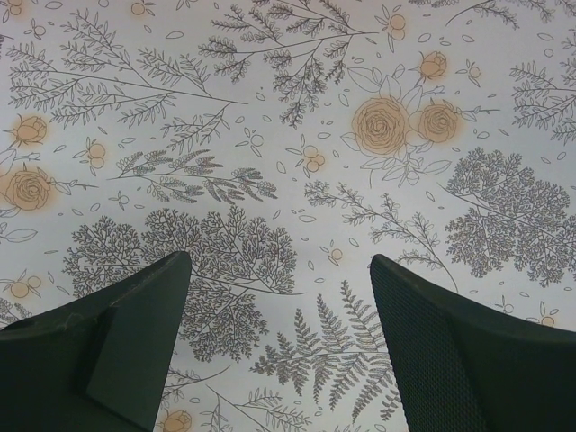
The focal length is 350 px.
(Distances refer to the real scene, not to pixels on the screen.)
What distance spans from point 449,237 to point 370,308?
7.5 centimetres

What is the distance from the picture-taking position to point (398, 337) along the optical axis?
0.115m

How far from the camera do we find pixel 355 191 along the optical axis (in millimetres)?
242

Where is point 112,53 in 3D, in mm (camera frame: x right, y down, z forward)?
(-111, -109, 231)

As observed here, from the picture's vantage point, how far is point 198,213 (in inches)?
9.34

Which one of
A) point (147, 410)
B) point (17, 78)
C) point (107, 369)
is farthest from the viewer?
point (17, 78)

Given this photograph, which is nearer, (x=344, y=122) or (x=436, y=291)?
(x=436, y=291)

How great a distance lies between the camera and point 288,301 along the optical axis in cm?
24.2

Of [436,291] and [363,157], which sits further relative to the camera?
[363,157]

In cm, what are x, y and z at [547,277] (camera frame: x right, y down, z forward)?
(19.2, 4.2, 25.0)

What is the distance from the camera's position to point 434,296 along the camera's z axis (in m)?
0.097

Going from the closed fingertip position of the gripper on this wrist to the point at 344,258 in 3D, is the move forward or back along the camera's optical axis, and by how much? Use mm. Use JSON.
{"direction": "forward", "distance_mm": 94}

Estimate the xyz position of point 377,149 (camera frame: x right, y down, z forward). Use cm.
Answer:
(6.6, -4.7, 24.1)

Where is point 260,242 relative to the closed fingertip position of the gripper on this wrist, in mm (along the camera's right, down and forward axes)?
(-12, -2, 90)

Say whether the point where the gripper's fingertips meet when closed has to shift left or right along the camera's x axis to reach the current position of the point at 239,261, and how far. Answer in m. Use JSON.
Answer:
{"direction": "left", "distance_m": 0.026}

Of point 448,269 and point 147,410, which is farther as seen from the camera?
point 448,269

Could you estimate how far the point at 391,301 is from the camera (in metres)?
0.121

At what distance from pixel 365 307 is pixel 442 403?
16.5cm

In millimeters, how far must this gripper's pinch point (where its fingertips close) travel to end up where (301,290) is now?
99

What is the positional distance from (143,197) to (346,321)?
0.531 ft

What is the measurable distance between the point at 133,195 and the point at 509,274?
26.8cm

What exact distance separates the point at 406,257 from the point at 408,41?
14.8 centimetres

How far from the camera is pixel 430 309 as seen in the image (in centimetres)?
8.9

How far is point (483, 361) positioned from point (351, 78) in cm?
21.2

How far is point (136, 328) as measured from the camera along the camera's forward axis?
0.323 feet

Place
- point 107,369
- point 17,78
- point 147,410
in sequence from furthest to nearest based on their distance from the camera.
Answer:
point 17,78 → point 147,410 → point 107,369

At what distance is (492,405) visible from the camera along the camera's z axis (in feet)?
0.211
